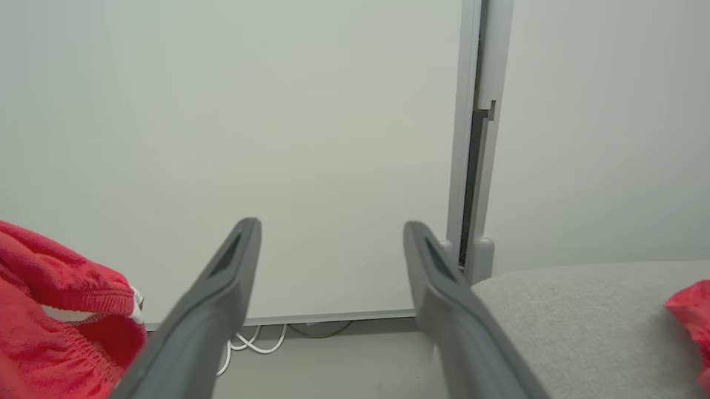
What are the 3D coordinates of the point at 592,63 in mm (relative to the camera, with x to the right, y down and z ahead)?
(387, -223, 609)

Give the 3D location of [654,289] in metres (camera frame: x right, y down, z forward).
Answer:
(0.298, 0.090, 0.363)

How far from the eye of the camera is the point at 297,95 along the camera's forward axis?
0.601 metres

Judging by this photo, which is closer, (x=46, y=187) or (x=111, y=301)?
(x=111, y=301)

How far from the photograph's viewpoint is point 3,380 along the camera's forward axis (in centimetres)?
14.7

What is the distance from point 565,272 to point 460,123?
0.311 meters

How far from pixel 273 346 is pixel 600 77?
2.657ft

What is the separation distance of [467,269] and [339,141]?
0.374 metres

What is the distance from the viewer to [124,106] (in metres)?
0.586

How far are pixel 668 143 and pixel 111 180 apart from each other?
3.307 ft

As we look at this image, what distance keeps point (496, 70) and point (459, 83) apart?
0.064m

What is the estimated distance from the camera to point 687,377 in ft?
0.836

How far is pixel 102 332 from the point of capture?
0.223 m

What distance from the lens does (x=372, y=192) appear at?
0.673 m

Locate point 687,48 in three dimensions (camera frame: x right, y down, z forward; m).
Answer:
(0.544, -0.248, 0.603)

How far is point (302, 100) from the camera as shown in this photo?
0.605 metres

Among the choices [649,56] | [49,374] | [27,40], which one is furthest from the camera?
[649,56]

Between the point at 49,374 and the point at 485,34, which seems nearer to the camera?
the point at 49,374

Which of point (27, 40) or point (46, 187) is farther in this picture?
point (46, 187)

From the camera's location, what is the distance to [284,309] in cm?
75.5

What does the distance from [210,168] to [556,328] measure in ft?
1.848

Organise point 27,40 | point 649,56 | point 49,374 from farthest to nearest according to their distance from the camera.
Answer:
point 649,56
point 27,40
point 49,374

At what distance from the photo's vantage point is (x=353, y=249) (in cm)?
71.4
